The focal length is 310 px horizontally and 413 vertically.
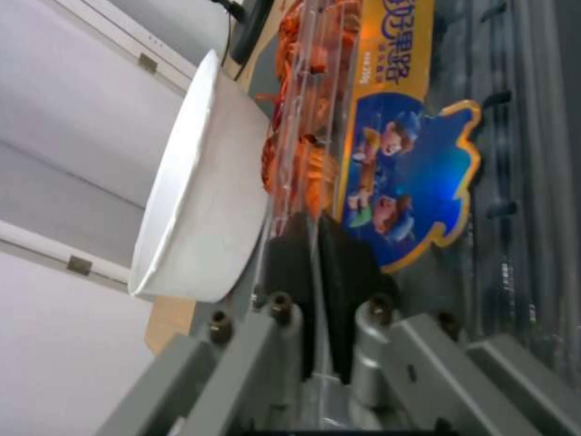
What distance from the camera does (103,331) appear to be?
696mm

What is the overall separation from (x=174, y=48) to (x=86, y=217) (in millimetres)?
435

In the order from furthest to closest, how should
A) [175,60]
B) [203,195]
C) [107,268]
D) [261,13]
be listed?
[175,60] > [107,268] > [261,13] > [203,195]

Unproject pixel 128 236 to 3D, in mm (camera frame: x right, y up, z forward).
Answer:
(-430, -37, 814)

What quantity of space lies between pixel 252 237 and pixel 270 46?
0.274 meters

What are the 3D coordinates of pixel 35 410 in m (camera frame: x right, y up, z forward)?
(-0.576, -0.325, 0.684)

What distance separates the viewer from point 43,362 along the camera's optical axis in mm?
664

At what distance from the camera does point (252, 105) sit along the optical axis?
0.324m

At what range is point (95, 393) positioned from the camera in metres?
0.728

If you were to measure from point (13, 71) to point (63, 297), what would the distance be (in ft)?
1.535

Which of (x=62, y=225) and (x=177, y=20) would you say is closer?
(x=62, y=225)

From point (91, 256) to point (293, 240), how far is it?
27.53 inches

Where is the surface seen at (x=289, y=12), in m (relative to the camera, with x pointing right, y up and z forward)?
(-0.001, 0.180, 0.363)

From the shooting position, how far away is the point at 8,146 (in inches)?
33.32

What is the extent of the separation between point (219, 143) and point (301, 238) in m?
0.179

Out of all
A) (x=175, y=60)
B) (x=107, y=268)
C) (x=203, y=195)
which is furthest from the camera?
(x=175, y=60)

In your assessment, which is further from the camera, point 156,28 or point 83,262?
point 156,28

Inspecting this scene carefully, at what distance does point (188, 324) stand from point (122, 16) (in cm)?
65.7

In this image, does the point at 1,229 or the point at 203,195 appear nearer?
the point at 203,195

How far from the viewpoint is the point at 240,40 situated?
0.580 meters

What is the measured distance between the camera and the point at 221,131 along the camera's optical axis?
0.280 m

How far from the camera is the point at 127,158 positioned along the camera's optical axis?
901mm

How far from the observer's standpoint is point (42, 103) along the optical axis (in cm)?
80.7
